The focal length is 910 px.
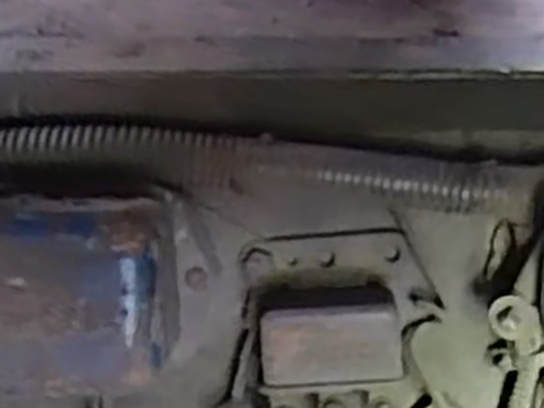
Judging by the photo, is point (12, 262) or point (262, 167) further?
point (262, 167)

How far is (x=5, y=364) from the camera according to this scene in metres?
0.27

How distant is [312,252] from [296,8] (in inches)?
3.62

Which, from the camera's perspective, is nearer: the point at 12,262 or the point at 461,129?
the point at 12,262

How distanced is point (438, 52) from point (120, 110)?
0.364ft

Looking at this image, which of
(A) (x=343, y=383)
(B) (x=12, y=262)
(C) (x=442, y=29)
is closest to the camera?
(B) (x=12, y=262)

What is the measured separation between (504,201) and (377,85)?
58 mm

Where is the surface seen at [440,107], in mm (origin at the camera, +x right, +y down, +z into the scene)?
(59, -34, 318)

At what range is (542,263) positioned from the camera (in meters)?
0.30

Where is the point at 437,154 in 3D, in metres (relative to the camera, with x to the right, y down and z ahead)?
(0.060, -0.018, 0.329)

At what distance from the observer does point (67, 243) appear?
0.26m

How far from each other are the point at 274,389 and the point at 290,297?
0.118ft

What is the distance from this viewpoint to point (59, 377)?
0.27 meters

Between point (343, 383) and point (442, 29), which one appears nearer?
point (343, 383)

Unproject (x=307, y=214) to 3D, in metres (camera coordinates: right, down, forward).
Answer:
(0.013, 0.004, 0.329)

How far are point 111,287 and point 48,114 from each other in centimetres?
8.7

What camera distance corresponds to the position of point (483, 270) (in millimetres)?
331

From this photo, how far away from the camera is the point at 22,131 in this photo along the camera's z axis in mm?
317

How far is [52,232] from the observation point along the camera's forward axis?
0.856ft

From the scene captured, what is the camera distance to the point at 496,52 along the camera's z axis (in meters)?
0.32

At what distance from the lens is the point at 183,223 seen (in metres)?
0.31

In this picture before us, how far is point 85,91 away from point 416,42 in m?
0.12

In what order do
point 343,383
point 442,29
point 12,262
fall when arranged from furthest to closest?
point 442,29 → point 343,383 → point 12,262
